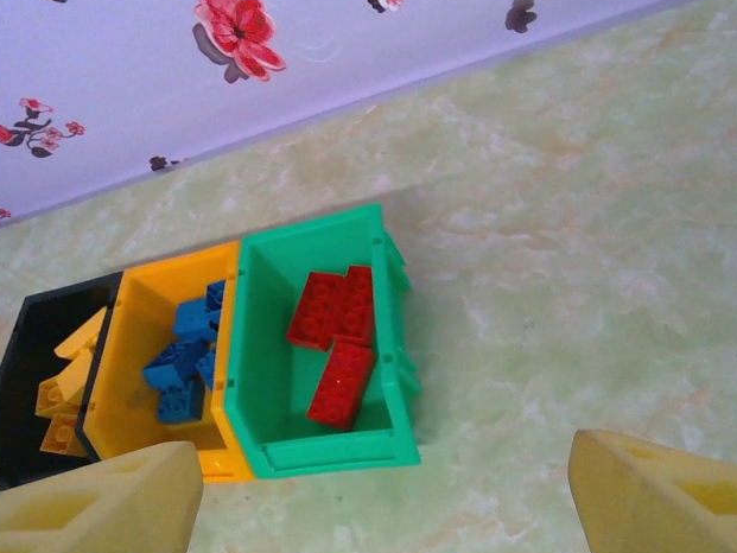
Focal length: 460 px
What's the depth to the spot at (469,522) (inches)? 11.8in
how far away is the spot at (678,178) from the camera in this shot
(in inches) 14.1in
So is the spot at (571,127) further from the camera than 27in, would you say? nope
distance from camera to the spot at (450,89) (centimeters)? 49.2cm
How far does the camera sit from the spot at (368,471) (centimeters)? 33.6cm
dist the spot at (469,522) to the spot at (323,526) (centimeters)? 10.4cm
